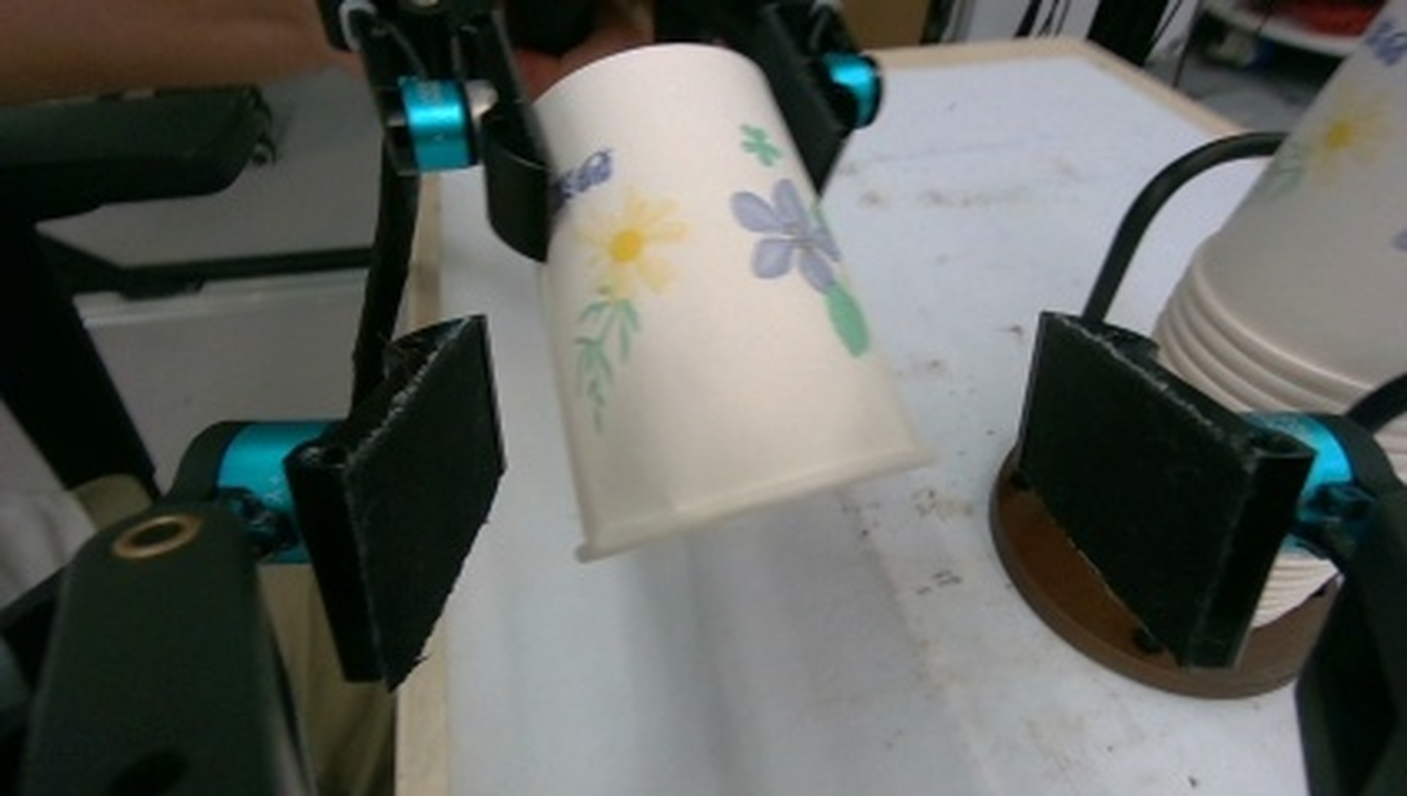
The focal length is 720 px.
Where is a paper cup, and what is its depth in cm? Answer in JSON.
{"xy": [735, 409], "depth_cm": 10.1}
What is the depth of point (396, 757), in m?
0.201
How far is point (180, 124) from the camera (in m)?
0.367
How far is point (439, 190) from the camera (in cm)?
42.6
